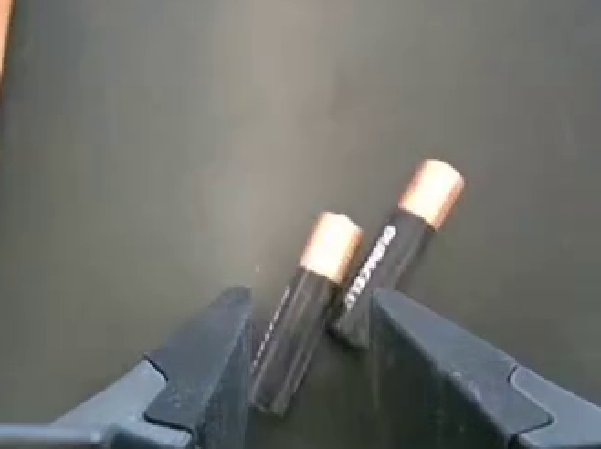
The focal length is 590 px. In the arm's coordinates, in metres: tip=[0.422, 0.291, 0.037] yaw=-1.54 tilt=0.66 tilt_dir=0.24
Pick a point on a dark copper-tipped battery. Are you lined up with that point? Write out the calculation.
Dark copper-tipped battery: pixel (291, 340)
Where the gripper would land, going straight down: (320, 331)
Gap right in the picture: about -0.006 m
Gap up in the picture: about -0.002 m
Picture right, in the arm's axes = (cos(yaw), sin(yaw)) = (cos(-1.54), sin(-1.54)) = (0.031, -1.000)
Picture up, in the arm's axes = (-sin(yaw), cos(yaw)) = (1.000, 0.031)
Move = gap right * picture right + gap up * picture up = -0.006 * (0.031, -1.000) + (-0.002) * (1.000, 0.031) = (-0.002, 0.006) m
Goal = tip + move = (0.422, 0.291) + (-0.002, 0.006) = (0.420, 0.297) m
Length of the move = sqrt((-0.002)^2 + 0.006^2) = 0.006 m
Lined up (within 0.02 m)? 0.006 < 0.02, so yes
